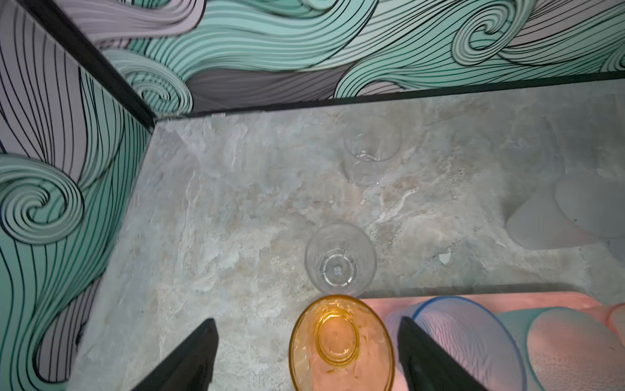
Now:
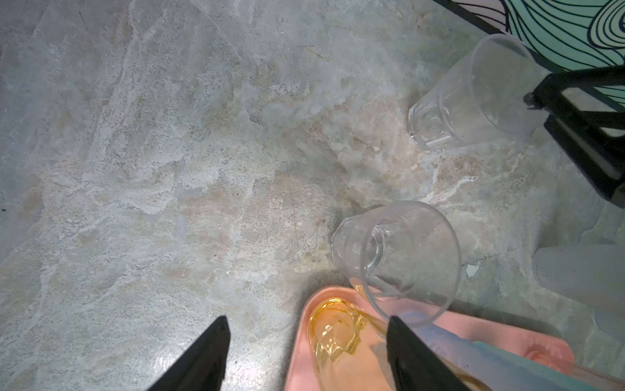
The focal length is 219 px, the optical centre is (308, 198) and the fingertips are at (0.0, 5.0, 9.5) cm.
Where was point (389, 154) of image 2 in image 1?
[341, 201]
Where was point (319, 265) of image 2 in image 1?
[313, 292]
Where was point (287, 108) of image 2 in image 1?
[269, 203]
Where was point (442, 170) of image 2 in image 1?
[386, 195]
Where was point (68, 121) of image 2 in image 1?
[165, 256]
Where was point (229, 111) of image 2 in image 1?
[238, 219]
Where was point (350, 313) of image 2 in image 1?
[344, 321]
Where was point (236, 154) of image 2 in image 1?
[246, 240]
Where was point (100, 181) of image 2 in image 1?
[181, 281]
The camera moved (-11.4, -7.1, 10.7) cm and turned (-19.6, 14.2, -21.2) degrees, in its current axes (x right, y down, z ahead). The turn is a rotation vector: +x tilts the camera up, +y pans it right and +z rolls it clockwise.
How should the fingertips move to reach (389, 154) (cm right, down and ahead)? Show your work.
Match in image 1: (341, 201)
Lens distortion: small
Corrected for the turn = (341, 201) rotated by (19.6, -14.2, 21.2) degrees = (298, 127)
Disparity in x = 298 − 389 = -91 px
Pixels from centre = 298 − 308 = -10 px
Depth = (focal length × move right − pixels from centre × move ahead) / disparity = (219 × (-11.4) − (-10) × 10.7) / (-91) = (-2496.6 − (-107)) / (-91) = -2389.6 / (-91) = 26.3 cm
Right of the camera ≈ 9.7 cm
Down from the camera ≈ -5.0 cm
Offset = (right, down, depth) − fingertips = (9.7, -5.0, 26.3) − (0.0, 5.0, 9.5) = (9.7, -10.0, 16.8) cm
Is that point where the fingertips would close? no
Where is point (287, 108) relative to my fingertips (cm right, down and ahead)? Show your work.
Match in image 1: (269, 203)
Lens distortion: small
Corrected for the turn = (269, 203) rotated by (19.6, -14.2, 21.2) degrees = (221, 96)
Disparity in x = 221 − 287 = -66 px
Pixels from centre = 221 − 308 = -87 px
Depth = (focal length × move right − pixels from centre × move ahead) / disparity = (219 × (-11.4) − (-87) × 10.7) / (-66) = (-2496.6 − (-930.9)) / (-66) = -1565.7 / (-66) = 23.7 cm
Right of the camera ≈ -2.3 cm
Down from the camera ≈ -9.2 cm
Offset = (right, down, depth) − fingertips = (-2.3, -9.2, 23.7) − (0.0, 5.0, 9.5) = (-2.3, -14.2, 14.2) cm
Is that point where the fingertips would close? no
